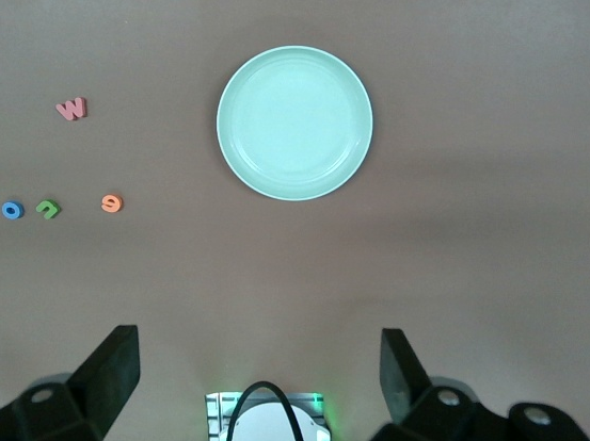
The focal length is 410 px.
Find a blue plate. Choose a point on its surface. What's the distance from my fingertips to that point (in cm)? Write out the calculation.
Where the fingertips would meet: pixel (263, 338), depth ≈ 16.4 cm
Blue plate: pixel (293, 114), depth ≈ 54.1 cm
Forward = object depth - fingertip depth = 54.1 - 16.4 = 37.7 cm
Right of the fingertips ≈ 1.5 cm
Down from the fingertips ≈ -15.6 cm
Distance = sqrt(forward^2 + right^2 + down^2) = sqrt(37.7^2 + 1.5^2 + (-15.6)^2) = 40.8 cm
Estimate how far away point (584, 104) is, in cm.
54.3
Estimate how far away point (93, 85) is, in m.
0.531
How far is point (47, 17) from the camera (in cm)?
50.6
